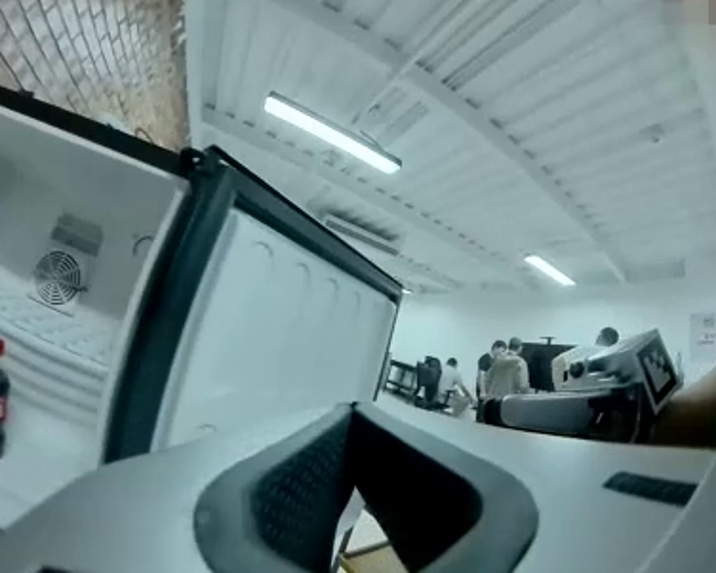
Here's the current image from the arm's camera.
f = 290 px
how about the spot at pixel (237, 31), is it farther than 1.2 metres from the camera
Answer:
yes
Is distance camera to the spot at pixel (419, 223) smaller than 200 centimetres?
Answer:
no
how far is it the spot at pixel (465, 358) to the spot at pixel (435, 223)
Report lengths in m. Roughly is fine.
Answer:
2.68 metres
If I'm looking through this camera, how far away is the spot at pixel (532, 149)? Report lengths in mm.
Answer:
2139 millimetres
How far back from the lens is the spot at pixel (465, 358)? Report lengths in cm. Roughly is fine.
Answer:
516 centimetres
